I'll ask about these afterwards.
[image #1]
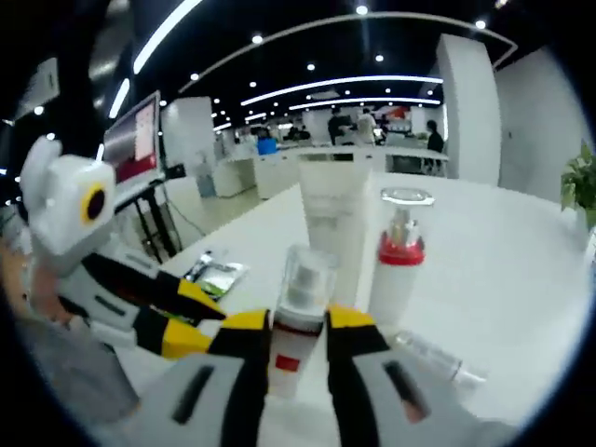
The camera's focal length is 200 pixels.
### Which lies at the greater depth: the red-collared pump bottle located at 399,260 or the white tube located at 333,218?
The white tube.

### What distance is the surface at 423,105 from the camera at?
3.79 m.

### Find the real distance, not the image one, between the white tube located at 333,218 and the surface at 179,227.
2.01 m.

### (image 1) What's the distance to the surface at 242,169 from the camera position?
3.54 m.

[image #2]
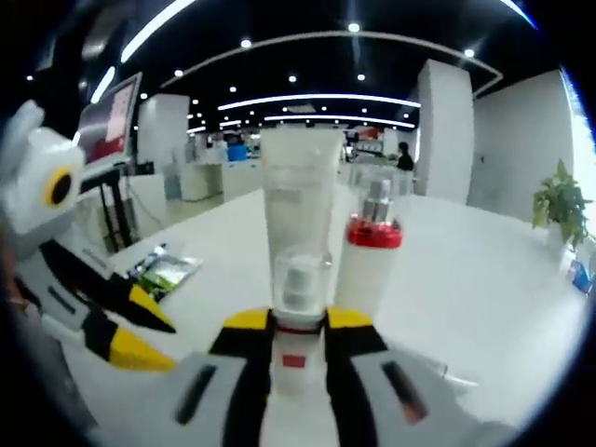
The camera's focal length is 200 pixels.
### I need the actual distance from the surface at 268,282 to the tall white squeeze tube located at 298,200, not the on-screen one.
0.17 m.

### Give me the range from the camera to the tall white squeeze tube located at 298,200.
0.13 m.

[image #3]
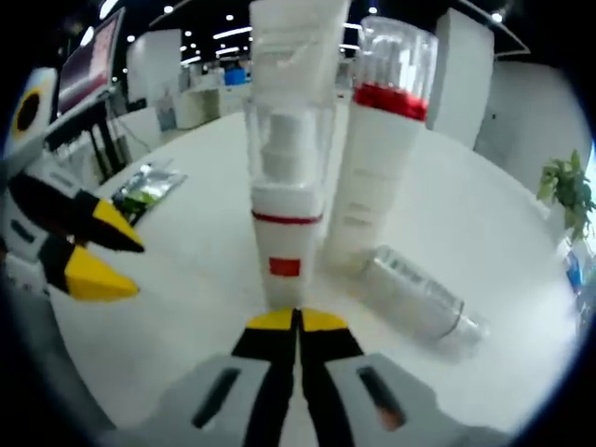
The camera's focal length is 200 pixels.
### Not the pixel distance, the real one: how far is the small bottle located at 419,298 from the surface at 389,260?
0.03 m.

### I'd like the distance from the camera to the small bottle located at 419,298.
0.10 m.

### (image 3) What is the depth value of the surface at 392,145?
0.08 m.

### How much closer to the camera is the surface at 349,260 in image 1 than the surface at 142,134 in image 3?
1.11 m.

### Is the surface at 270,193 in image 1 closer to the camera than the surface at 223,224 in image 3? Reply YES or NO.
NO.

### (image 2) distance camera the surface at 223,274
0.27 m.

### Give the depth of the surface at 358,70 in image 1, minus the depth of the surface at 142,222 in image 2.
1.88 m.

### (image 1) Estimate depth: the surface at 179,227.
1.73 m.

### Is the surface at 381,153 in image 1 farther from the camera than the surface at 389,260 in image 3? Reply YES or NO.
YES.

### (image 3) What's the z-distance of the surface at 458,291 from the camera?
0.13 m.

